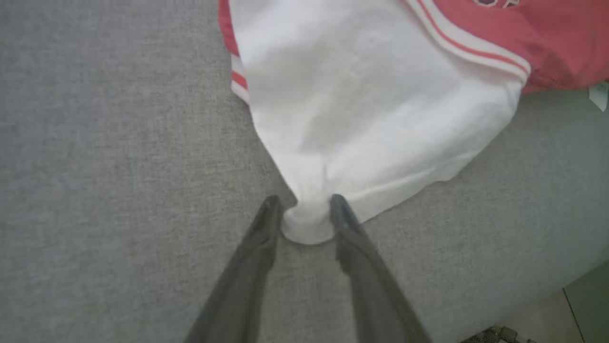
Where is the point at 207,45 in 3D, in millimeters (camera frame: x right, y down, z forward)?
(-46, -65, 109)

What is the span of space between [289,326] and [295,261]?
2.6 cm

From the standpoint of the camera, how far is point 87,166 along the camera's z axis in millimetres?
85

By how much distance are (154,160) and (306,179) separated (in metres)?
0.063

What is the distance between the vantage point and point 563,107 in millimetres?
189

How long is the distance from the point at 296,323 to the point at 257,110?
9.2 centimetres

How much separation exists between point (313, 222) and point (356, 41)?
80 millimetres

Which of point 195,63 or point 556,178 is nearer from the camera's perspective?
point 195,63

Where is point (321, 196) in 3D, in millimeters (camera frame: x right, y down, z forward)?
(8, 6, 106)

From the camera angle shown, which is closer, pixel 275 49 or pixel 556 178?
pixel 275 49

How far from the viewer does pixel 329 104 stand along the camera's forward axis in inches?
4.09

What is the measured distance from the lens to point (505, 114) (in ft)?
0.393

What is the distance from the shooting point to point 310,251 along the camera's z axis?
103mm

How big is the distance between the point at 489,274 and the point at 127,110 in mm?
201

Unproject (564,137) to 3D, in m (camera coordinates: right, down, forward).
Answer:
(0.214, -0.036, 0.180)

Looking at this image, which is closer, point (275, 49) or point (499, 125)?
point (275, 49)

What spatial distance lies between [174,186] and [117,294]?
4.3 centimetres

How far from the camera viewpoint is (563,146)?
177 mm

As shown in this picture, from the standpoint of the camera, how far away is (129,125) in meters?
0.092

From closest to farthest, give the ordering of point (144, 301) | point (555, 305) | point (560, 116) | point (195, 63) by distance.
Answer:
point (144, 301)
point (195, 63)
point (555, 305)
point (560, 116)

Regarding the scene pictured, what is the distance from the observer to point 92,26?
9.7cm

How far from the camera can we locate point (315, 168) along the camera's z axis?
0.108 metres

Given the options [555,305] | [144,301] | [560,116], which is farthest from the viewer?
[560,116]
